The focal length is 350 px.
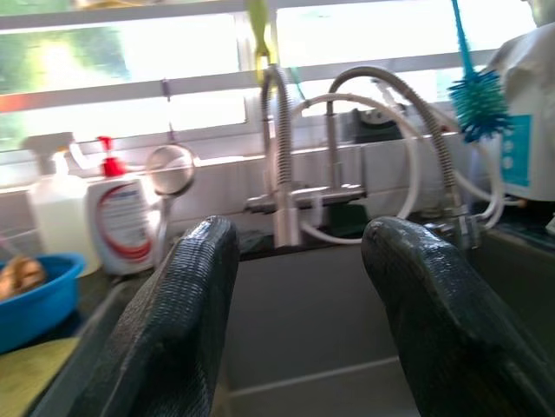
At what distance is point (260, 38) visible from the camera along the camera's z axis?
1.653 ft

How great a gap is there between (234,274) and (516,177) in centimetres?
56.5

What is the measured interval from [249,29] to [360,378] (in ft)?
1.917

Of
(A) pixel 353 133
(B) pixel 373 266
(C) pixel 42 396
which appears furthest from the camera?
(A) pixel 353 133

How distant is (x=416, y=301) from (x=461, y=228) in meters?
0.389

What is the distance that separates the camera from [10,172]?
0.501 meters

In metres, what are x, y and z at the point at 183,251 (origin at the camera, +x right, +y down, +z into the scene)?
(-0.020, 0.009, 0.071)

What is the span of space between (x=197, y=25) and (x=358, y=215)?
1.341 feet

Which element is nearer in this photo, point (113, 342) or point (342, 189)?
point (113, 342)

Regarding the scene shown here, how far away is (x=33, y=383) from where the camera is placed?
27.7cm

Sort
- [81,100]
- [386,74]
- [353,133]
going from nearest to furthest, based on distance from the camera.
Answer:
[386,74] < [81,100] < [353,133]

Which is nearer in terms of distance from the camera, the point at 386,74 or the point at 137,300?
the point at 137,300

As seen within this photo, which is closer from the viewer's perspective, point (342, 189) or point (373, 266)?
point (373, 266)

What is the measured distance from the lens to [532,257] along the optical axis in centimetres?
42.8

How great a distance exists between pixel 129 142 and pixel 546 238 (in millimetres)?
584

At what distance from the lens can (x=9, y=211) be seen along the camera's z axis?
49.4cm

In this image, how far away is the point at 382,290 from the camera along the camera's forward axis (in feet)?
0.296

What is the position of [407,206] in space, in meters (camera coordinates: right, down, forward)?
(0.201, 0.001, 0.548)

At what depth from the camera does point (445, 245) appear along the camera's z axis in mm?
74

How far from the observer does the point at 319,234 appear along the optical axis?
0.493 metres

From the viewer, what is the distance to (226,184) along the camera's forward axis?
1.792 ft

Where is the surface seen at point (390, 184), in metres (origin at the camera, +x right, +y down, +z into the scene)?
(0.184, -0.035, 0.577)
